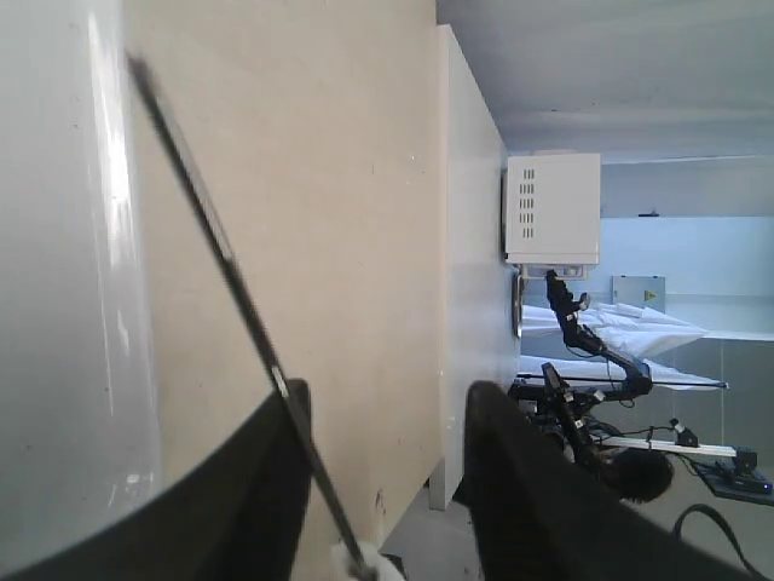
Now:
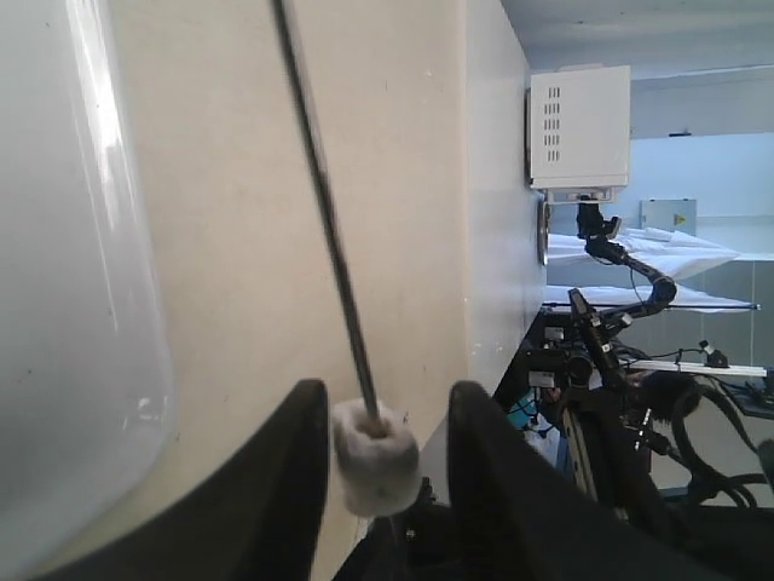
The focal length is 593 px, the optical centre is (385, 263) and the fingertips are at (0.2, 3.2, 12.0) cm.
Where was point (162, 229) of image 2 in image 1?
[162, 308]
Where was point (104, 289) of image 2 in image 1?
[103, 366]
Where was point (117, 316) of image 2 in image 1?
[114, 392]
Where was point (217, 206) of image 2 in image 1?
[213, 284]
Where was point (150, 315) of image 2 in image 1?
[144, 388]
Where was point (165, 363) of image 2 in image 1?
[154, 435]
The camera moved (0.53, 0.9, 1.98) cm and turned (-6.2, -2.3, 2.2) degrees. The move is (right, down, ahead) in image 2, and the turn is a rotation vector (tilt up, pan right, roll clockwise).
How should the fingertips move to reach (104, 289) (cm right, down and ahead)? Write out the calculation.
Same point in image 1: (103, 366)
Lens distortion: small
With the camera's turn undone = (103, 366) rotated by (6.2, 2.3, -2.2) degrees = (138, 310)
Disparity in x = 138 - 104 = 34 px
Pixels from centre = 138 - 385 = -247 px
Depth = (focal length · move right - pixels from centre · move ahead) / disparity = (593 · 0.53 - (-247) · 1.98) / 34 = (314.29 - (-489.06)) / 34 = 803.35 / 34 = 23.6 cm
Right of the camera ≈ -11.0 cm
Down from the camera ≈ 1.1 cm
From the fingertips = (right, down, depth) - fingertips = (-11.0, 1.1, 23.6) - (0.2, 3.2, 12.0) = (-11.2, -2.1, 11.6) cm
Between the fingers? no
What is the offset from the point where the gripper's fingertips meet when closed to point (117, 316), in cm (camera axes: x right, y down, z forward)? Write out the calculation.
Same point in image 1: (114, 392)
Lens distortion: small
With the camera's turn undone = (114, 392) rotated by (6.2, 2.3, -2.2) degrees = (151, 334)
Disparity in x = 151 - 117 = 34 px
Pixels from centre = 151 - 385 = -234 px
Depth = (focal length · move right - pixels from centre · move ahead) / disparity = (593 · 0.53 - (-234) · 1.98) / 34 = (314.29 - (-463.32)) / 34 = 777.61 / 34 = 22.9 cm
Right of the camera ≈ -10.2 cm
Down from the camera ≈ 2.0 cm
From the fingertips = (right, down, depth) - fingertips = (-10.2, 2.0, 22.9) - (0.2, 3.2, 12.0) = (-10.4, -1.2, 10.9) cm
Between the fingers? no
